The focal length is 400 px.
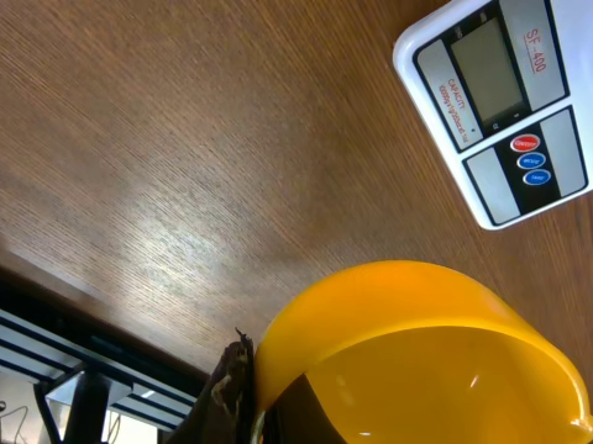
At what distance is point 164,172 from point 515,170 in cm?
19.8

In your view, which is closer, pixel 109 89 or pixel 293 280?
pixel 109 89

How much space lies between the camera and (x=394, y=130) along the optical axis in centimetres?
22.6

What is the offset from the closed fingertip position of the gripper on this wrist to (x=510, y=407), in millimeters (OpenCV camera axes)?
(61, 12, 8)

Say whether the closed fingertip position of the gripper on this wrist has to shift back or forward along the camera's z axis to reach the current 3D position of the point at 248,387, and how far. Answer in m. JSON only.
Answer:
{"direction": "back", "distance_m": 0.022}

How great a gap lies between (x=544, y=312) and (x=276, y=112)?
1.068 feet

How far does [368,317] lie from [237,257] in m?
0.195

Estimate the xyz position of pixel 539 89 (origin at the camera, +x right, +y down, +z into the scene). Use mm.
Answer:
(118, -65, 203)

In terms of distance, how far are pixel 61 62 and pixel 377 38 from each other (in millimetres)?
144

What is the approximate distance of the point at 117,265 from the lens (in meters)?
0.249

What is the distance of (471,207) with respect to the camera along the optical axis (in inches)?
10.17

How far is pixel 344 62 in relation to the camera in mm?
195

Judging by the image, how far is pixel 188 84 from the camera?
0.613 ft

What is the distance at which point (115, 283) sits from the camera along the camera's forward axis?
0.258 metres

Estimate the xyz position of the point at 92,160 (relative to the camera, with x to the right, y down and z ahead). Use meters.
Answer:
(-0.106, -0.032, 0.201)

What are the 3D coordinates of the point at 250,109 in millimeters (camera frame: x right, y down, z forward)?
(-24, -57, 201)

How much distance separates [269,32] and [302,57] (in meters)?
0.019

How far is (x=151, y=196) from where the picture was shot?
0.221 metres

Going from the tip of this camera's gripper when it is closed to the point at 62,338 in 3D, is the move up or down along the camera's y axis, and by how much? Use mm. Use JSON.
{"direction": "down", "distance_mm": 44}

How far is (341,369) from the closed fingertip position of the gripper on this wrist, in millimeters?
20

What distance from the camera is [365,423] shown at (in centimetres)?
10.4

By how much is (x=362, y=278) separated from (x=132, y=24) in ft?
0.493

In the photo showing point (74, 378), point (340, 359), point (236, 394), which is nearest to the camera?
point (236, 394)

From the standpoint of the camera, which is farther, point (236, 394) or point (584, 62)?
point (584, 62)

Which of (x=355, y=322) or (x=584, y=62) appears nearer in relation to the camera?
(x=355, y=322)

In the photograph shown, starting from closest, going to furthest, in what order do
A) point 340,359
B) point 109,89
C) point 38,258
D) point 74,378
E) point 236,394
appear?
point 236,394 < point 340,359 < point 109,89 < point 38,258 < point 74,378

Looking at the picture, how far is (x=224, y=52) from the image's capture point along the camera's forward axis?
18.1 cm
